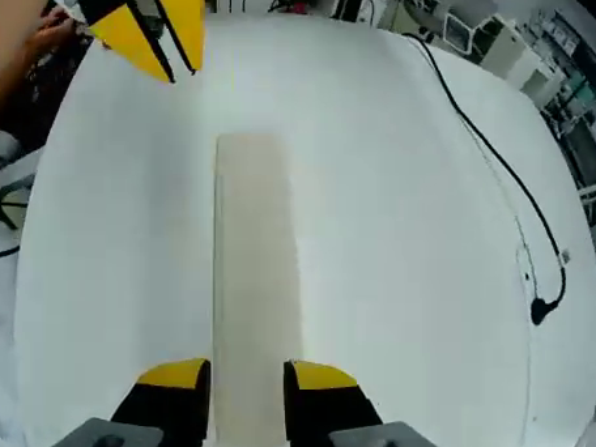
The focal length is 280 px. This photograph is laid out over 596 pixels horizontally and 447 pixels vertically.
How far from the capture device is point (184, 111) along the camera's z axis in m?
0.26

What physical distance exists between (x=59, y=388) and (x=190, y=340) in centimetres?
12.8

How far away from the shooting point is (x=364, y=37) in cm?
40.7

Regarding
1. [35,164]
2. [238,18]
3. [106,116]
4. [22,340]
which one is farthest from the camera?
[238,18]

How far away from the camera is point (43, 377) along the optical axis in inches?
4.92

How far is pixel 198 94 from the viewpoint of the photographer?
26.9 centimetres

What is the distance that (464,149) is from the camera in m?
0.34

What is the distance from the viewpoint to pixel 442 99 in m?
0.38

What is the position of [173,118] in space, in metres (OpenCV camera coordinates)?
(-0.124, -0.111, 0.249)

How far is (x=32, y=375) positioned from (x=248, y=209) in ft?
0.81

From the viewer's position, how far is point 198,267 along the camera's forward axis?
19.9 centimetres

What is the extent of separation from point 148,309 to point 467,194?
0.37 meters

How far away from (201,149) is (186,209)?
64 millimetres

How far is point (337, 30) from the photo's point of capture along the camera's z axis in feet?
1.30

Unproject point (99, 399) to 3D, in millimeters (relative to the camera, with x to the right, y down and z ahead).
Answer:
(-144, 135, 137)

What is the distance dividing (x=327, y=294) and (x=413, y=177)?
0.17m

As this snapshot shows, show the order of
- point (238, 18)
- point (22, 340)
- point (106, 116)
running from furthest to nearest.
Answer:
1. point (238, 18)
2. point (106, 116)
3. point (22, 340)

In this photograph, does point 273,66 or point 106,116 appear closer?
point 106,116

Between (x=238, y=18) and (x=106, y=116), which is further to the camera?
(x=238, y=18)

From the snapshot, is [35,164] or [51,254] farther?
[35,164]

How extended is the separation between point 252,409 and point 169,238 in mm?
146

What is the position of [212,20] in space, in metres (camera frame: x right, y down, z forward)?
(-0.121, -0.336, 0.346)

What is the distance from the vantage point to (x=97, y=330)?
15.8cm
